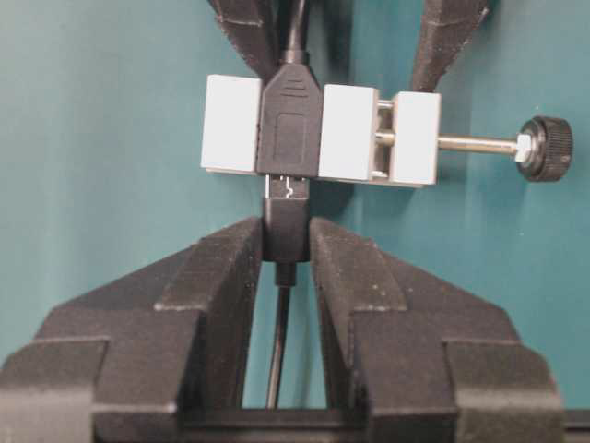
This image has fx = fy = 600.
Where in the image can you see a dark knurled knob?
=> (546, 149)
Pixel (560, 341) is further than pixel (95, 403) by how much?
=> Pixel (560, 341) sits 10.4 cm further back.
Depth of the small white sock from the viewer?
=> There isn't a small white sock in this view.
